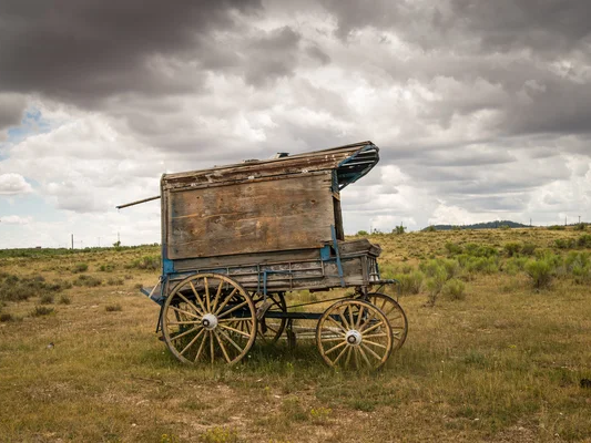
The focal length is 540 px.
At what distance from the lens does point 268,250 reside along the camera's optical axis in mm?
9128

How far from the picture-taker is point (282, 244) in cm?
910

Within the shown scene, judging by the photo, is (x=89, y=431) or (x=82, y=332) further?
(x=82, y=332)

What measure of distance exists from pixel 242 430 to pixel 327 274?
3238mm

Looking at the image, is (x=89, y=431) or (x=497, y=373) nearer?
(x=89, y=431)

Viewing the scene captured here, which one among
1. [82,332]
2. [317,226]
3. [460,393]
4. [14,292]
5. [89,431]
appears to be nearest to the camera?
[89,431]

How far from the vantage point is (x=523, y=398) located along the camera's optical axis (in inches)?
277

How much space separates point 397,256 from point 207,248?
85.2 ft

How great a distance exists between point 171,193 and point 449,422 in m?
6.02

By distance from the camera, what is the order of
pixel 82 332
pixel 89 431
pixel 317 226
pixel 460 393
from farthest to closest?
pixel 82 332 > pixel 317 226 > pixel 460 393 > pixel 89 431

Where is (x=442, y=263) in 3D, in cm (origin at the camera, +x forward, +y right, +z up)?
(2416, 663, -187)

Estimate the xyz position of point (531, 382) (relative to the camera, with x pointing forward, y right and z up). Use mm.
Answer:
(7597, 3335, -2279)

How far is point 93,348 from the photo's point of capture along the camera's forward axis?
10.9 meters

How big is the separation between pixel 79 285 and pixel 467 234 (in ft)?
102

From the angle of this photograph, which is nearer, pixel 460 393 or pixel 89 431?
pixel 89 431

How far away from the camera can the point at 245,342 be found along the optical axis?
10.6 meters

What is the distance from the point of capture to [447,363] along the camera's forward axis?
8.81 m

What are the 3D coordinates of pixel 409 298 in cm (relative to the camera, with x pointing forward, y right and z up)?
(1770, 377, -254)

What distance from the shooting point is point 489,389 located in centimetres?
734

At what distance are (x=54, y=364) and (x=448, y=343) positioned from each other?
7410 mm

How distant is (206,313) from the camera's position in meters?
9.17

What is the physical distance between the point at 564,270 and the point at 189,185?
15.6m

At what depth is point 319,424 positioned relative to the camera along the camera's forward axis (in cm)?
641
